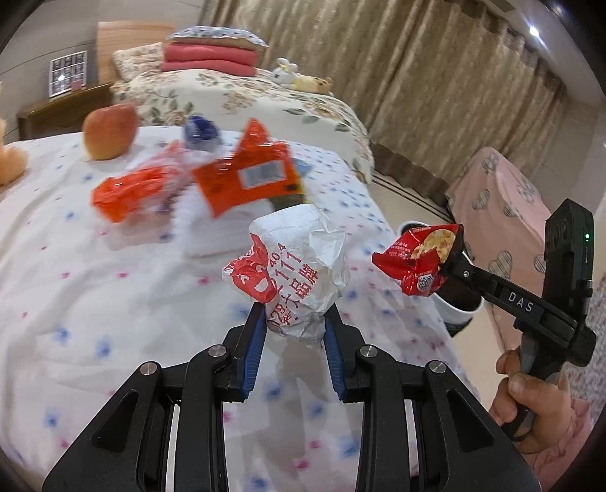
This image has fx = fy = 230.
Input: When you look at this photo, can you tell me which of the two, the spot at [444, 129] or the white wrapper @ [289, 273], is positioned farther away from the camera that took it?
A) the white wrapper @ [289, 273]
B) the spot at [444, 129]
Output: B
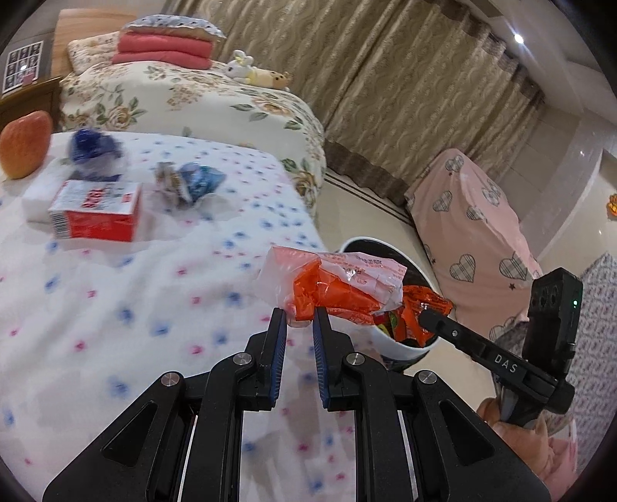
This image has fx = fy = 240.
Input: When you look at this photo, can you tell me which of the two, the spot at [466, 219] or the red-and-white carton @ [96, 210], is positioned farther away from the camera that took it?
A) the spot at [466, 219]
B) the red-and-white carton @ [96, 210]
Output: A
